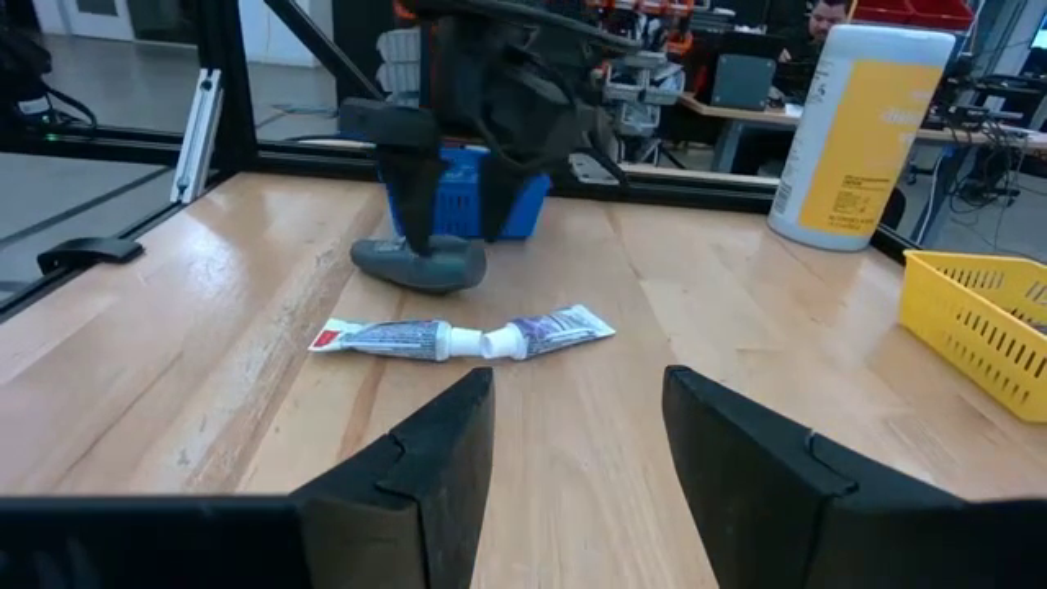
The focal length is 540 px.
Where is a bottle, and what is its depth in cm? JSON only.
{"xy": [880, 64], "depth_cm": 48.5}
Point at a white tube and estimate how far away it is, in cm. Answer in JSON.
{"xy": [419, 341], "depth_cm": 32.3}
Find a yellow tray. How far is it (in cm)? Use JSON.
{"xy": [972, 295], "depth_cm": 36.4}
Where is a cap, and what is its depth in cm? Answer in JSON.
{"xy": [463, 342], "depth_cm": 33.0}
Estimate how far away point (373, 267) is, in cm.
40.2
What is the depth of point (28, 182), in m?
2.555
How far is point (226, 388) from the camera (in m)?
0.291
